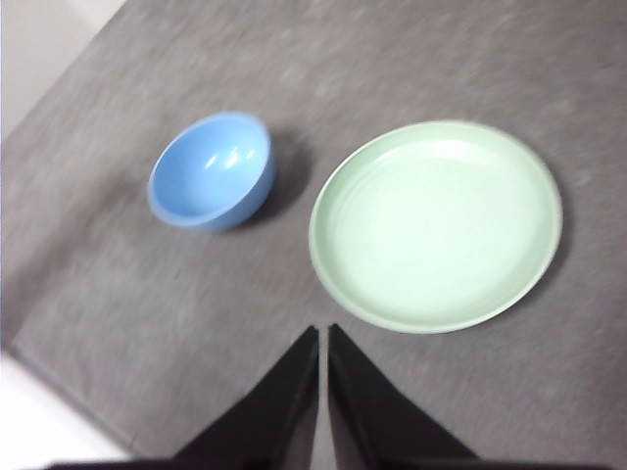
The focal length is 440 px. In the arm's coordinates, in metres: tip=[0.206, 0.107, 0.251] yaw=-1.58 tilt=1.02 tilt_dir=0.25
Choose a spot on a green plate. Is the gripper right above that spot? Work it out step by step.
Green plate: pixel (436, 222)
Spot straight below the gripper: (448, 456)
Offset right in the picture: about 0.019 m (measured parallel to the ground, though from here the point appears left of the landing spot)
Offset up in the picture: about 0.180 m
Picture right, in the arm's axes = (cos(yaw), sin(yaw)) = (cos(-1.58), sin(-1.58)) = (-0.009, -1.000)
Picture up, in the arm's axes = (-sin(yaw), cos(yaw)) = (1.000, -0.009)
Move = offset right * picture right + offset up * picture up = 0.019 * (-0.009, -1.000) + 0.180 * (1.000, -0.009) = (0.180, -0.021) m
Goal = tip + move = (0.206, 0.107) + (0.180, -0.021) = (0.386, 0.086) m
Length of the move = sqrt(0.180^2 + (-0.021)^2) = 0.181 m
Lined up (within 0.02 m)? 0.181 >= 0.02, so no
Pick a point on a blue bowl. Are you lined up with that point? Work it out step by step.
Blue bowl: pixel (212, 176)
Spot straight below the gripper: (448, 456)
Offset right in the picture: about -0.214 m
Offset up in the picture: about 0.289 m
Picture right, in the arm's axes = (cos(yaw), sin(yaw)) = (cos(-1.58), sin(-1.58)) = (-0.009, -1.000)
Picture up, in the arm's axes = (-sin(yaw), cos(yaw)) = (1.000, -0.009)
Move = offset right * picture right + offset up * picture up = -0.214 * (-0.009, -1.000) + 0.289 * (1.000, -0.009) = (0.291, 0.211) m
Goal = tip + move = (0.206, 0.107) + (0.291, 0.211) = (0.497, 0.318) m
Length of the move = sqrt(0.291^2 + 0.211^2) = 0.359 m
Lined up (within 0.02 m)? 0.359 >= 0.02, so no
